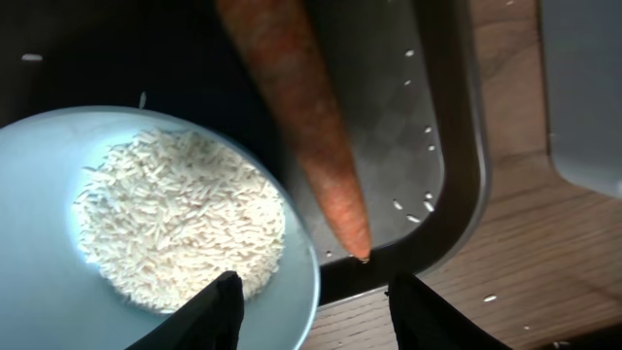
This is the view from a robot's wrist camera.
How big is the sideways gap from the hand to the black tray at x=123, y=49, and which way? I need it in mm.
left by 72
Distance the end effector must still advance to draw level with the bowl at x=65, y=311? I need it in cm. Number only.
1.9
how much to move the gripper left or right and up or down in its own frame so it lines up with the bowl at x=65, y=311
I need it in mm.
left by 100; down by 34
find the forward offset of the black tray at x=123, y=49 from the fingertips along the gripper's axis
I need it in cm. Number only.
5.9
